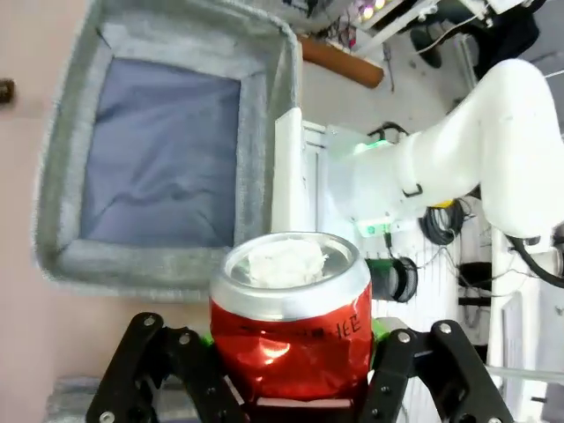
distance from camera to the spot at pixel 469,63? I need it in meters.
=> approximately 2.23m
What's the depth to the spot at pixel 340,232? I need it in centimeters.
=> approximately 58cm
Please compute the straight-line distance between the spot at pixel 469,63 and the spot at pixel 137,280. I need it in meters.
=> approximately 2.98m
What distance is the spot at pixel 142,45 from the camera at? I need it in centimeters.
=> approximately 30cm
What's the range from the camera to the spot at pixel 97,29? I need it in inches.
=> approximately 10in
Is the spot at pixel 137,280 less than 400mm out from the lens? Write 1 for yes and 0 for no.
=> 1
